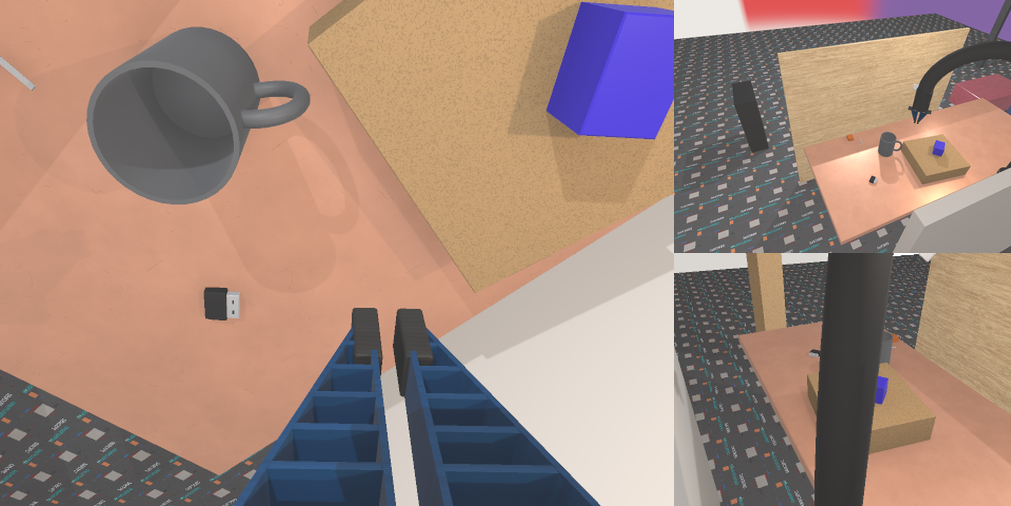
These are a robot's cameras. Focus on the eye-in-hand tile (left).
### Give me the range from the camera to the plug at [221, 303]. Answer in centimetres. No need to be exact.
Around 42 cm.

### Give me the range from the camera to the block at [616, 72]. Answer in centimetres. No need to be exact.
Around 22 cm.

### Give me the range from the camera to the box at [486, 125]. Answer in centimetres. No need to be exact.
Around 27 cm.

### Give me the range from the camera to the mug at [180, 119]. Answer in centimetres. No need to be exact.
Around 33 cm.

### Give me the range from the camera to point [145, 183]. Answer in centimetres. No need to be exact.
Around 26 cm.

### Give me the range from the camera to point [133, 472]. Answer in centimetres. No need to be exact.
Around 192 cm.

